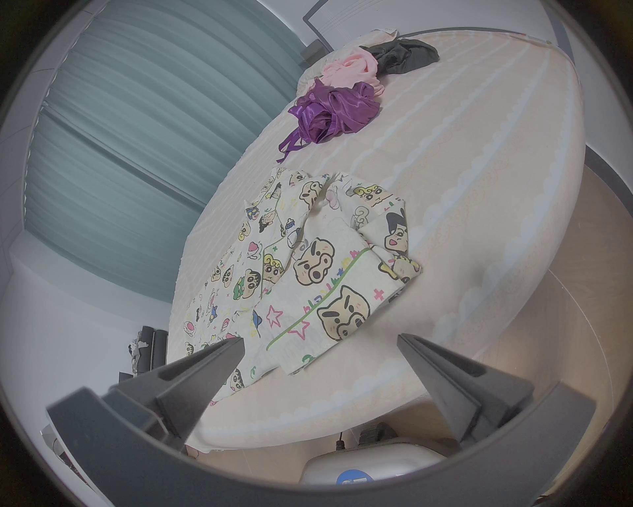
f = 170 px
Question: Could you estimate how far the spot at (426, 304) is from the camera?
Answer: approximately 12.2 centimetres

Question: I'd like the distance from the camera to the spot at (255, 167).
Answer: approximately 63.8 centimetres

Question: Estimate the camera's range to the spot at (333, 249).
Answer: approximately 15.5 centimetres

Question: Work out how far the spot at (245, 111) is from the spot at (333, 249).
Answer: approximately 161.8 centimetres

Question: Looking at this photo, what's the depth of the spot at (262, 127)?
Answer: approximately 123.8 centimetres

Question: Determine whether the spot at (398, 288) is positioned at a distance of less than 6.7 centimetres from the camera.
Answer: no

